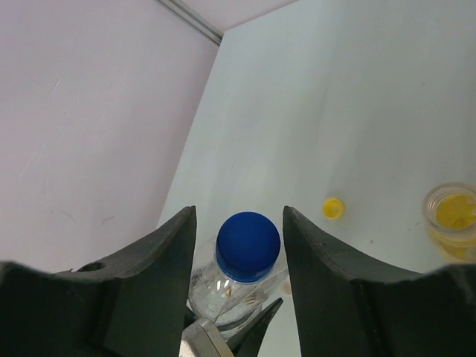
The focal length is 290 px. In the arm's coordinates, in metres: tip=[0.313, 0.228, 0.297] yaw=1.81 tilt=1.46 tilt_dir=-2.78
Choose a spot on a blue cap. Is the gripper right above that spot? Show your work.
Blue cap: at (248, 236)
Spot straight below the gripper: (427, 281)
Gap right in the picture ≈ 0.012 m (as if seen from straight overhead; perspective puts the point's pixel left of the landing spot)
Gap up in the picture ≈ -0.017 m (as if seen from straight overhead; perspective puts the point's pixel above the landing spot)
Picture right, in the arm's axes = (cos(yaw), sin(yaw)) = (cos(1.81), sin(1.81)) = (-0.237, 0.972)
Picture up, in the arm's axes = (-sin(yaw), cos(yaw)) = (-0.972, -0.237)
Move = gap right × picture right + gap up × picture up = 0.012 × (-0.237, 0.972) + (-0.017) × (-0.972, -0.237) = (0.014, 0.016) m
Target = tip + move = (0.313, 0.228) + (0.014, 0.016) = (0.327, 0.244) m
Length of the move = √(0.014² + 0.016²) = 0.021 m
Lined up (within 0.02 m)? 0.021 ≥ 0.02, so no
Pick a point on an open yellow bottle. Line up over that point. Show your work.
Open yellow bottle: at (452, 212)
Spot straight below the gripper: (427, 281)
Gap right in the picture ≈ 0.077 m
Gap up in the picture ≈ -0.004 m
Picture right, in the arm's axes = (cos(yaw), sin(yaw)) = (cos(1.81), sin(1.81)) = (-0.237, 0.972)
Picture up, in the arm's axes = (-sin(yaw), cos(yaw)) = (-0.972, -0.237)
Move = gap right × picture right + gap up × picture up = 0.077 × (-0.237, 0.972) + (-0.004) × (-0.972, -0.237) = (-0.014, 0.076) m
Target = tip + move = (0.313, 0.228) + (-0.014, 0.076) = (0.299, 0.304) m
Length of the move = √((-0.014)² + 0.076²) = 0.077 m
Lined up before moving (within 0.02 m)? 0.077 ≥ 0.02, so no
